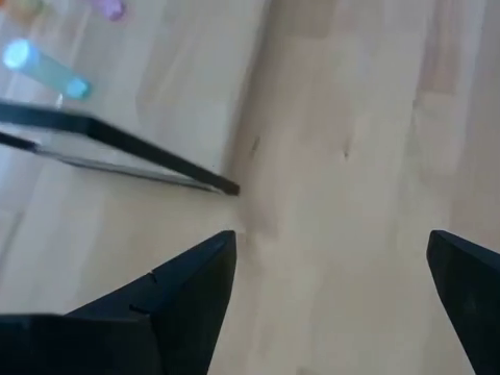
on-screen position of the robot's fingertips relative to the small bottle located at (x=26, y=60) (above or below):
below
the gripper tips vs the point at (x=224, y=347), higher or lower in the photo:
higher
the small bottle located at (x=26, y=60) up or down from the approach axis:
up
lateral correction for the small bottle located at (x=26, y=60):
left
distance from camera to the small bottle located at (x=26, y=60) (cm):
26.4
